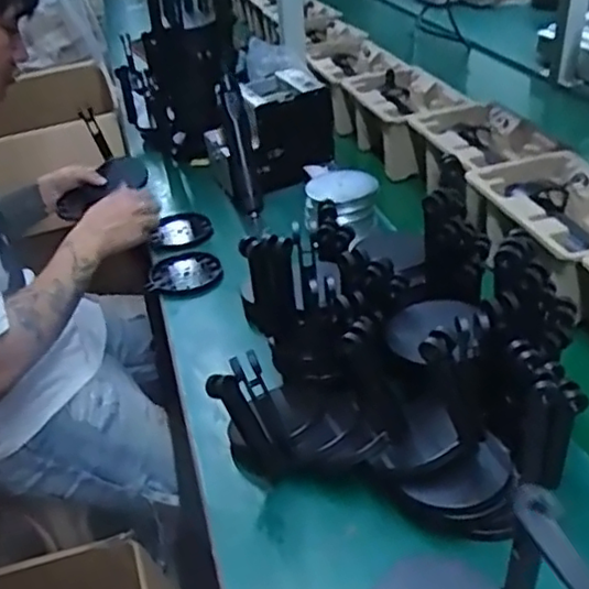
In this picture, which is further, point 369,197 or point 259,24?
point 259,24

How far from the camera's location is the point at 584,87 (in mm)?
1486

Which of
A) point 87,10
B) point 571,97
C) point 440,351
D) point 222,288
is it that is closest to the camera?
point 440,351

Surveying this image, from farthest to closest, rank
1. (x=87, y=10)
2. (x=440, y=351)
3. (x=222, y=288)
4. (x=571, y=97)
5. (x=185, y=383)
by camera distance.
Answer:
(x=87, y=10) → (x=571, y=97) → (x=222, y=288) → (x=185, y=383) → (x=440, y=351)

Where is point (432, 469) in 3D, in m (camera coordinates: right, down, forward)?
(0.112, 0.143, 0.574)

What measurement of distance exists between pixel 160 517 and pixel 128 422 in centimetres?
18.1

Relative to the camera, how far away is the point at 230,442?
68.2cm

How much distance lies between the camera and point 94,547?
980 millimetres

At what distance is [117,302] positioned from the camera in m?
1.280

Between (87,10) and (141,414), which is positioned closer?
(141,414)

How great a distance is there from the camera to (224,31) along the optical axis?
1242 mm

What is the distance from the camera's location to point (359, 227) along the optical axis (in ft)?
3.317

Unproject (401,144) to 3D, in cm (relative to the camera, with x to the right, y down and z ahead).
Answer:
(16.9, -23.8, 115.7)

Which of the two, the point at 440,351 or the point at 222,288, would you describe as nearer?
the point at 440,351

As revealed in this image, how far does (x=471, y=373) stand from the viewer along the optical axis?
0.630m

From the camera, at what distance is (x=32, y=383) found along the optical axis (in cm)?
97.0

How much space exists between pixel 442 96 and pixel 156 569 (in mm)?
886

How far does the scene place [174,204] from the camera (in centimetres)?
129.9

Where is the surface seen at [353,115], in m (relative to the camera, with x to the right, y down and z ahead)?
(0.105, -0.323, 1.302)

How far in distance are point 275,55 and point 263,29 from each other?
2.730 feet

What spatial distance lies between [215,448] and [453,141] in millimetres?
596

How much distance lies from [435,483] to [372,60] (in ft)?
3.536

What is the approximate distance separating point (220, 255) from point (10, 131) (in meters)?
0.568
